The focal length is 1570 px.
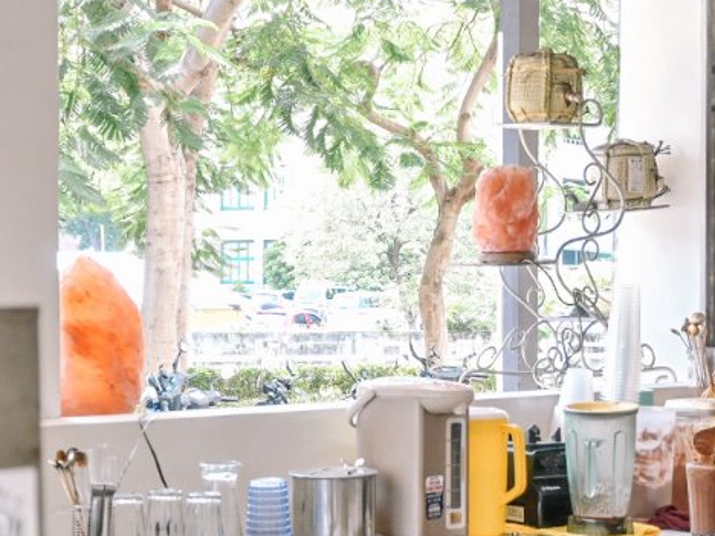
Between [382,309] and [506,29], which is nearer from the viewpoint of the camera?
[506,29]

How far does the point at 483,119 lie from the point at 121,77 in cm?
215

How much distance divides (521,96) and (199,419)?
1467 mm

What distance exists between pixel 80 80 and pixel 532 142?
1763 millimetres

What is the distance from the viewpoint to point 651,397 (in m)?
4.03

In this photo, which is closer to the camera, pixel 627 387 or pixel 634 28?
pixel 627 387

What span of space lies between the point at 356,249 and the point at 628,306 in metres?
3.60

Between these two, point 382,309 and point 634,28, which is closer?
point 634,28

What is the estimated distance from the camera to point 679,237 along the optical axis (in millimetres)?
4546

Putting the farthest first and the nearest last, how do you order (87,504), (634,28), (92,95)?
(92,95) > (634,28) > (87,504)

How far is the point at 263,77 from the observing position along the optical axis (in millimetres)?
6681

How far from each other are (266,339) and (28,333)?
20.0 ft

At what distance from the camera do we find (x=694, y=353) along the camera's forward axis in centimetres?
435

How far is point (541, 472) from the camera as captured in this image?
354 cm

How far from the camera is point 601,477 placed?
11.3 ft

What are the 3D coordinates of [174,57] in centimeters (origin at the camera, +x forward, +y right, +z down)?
(641, -74, -85)

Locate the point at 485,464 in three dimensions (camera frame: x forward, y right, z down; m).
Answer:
(3.34, 0.27, 0.42)

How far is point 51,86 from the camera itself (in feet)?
9.98

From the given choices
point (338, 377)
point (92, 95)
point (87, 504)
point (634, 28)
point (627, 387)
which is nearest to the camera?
point (87, 504)

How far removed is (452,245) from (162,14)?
190 centimetres

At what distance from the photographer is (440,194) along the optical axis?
24.2 feet

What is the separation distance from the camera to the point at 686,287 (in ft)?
14.8

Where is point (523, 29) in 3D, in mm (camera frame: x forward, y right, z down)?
(4658, 489, -701)
